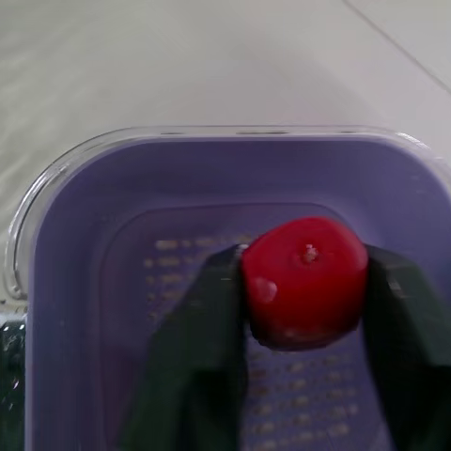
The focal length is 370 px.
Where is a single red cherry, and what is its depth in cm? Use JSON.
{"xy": [305, 280], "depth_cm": 7.6}
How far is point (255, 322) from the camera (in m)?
0.081
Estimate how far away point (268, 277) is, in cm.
7.6
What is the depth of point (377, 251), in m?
0.085
